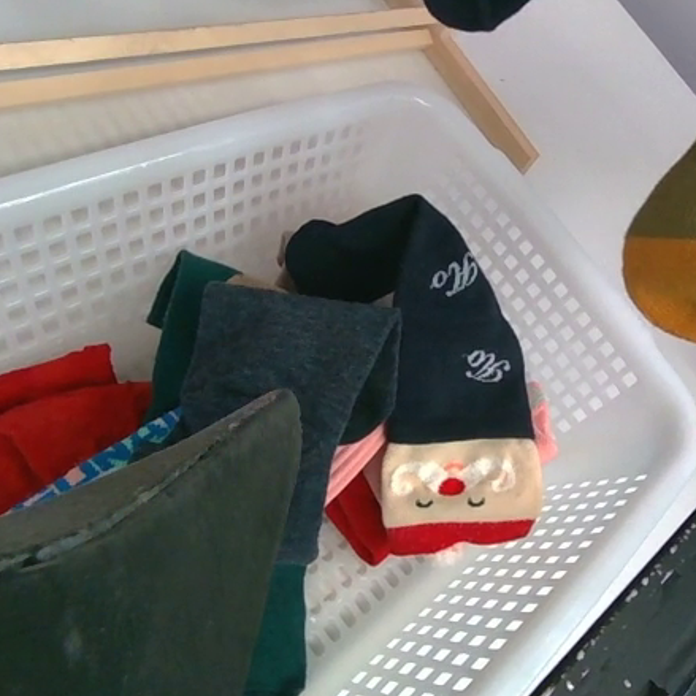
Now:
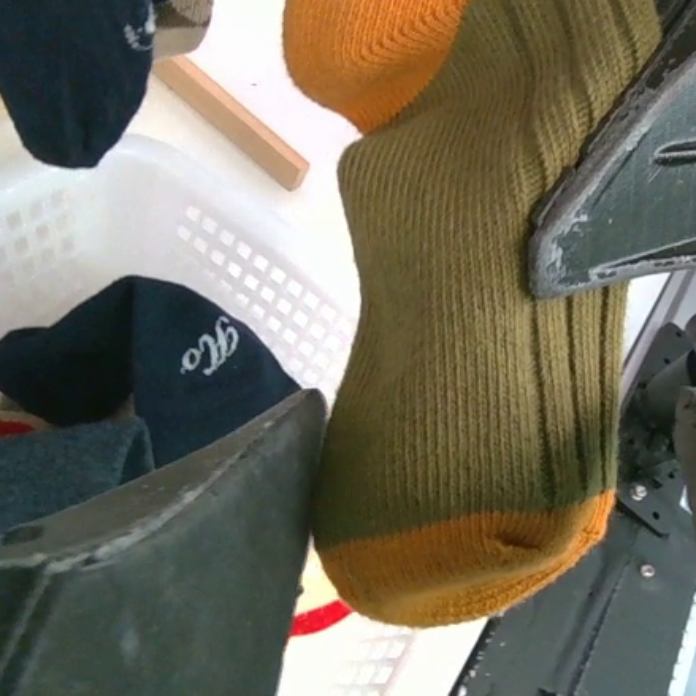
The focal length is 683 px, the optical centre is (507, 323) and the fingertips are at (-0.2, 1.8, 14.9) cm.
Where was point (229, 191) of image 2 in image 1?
[488, 151]
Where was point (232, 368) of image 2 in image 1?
[467, 297]
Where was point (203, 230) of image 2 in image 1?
[461, 181]
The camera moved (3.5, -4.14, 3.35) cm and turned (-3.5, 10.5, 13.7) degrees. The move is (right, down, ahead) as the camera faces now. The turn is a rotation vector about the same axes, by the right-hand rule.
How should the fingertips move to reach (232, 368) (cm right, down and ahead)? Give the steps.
Match in image 1: (467, 297)
Lens distortion: small
Corrected for the turn = (467, 297) rotated by (3.5, -10.5, -13.7) degrees = (329, 280)
Disparity in x = 329 − 232 = 97 px
Pixels from centre = 329 − 507 = -178 px
Depth = (focal length × move right − pixels from centre × move ahead) / disparity = (683 × 3.5 − (-178) × 3.35) / 97 = (2390.5 − (-596.3)) / 97 = 2986.8 / 97 = 30.8 cm
Right of the camera = (x − centre x) × depth / focal length = (232 − 507) × 30.8 / 683 = -12.4 cm
Down from the camera = (y − centre y) × depth / focal length = (368 − 323) × 30.8 / 683 = 2.0 cm
From the fingertips = (right, down, depth) − fingertips = (-12.4, 2.0, 30.8) − (-0.2, 1.8, 14.9) = (-12.2, 0.2, 15.9) cm
Would closing now pinch that exact spot? no
